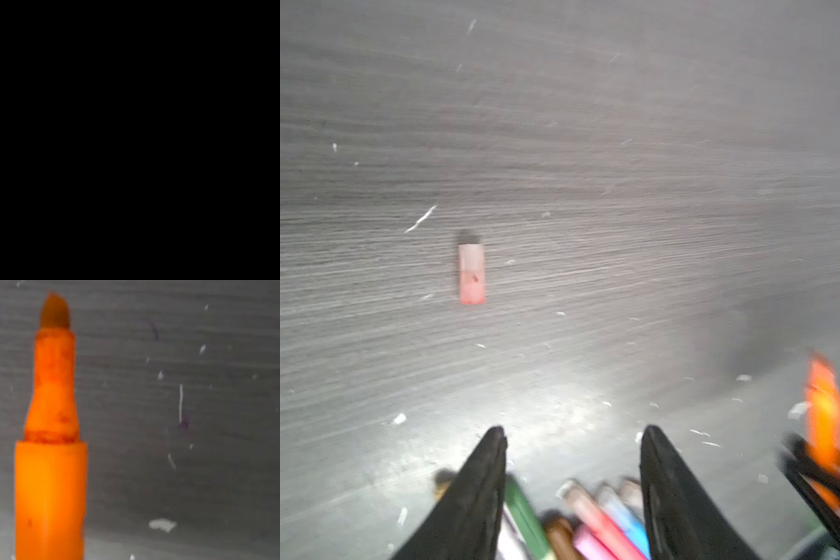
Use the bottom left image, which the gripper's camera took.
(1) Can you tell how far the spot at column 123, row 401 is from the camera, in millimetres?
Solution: 157 mm
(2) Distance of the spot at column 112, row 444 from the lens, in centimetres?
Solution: 15.6 cm
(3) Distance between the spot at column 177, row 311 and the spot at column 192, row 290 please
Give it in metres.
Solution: 0.011 m
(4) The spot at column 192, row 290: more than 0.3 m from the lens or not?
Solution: No
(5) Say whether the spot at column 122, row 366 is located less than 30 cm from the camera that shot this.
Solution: Yes
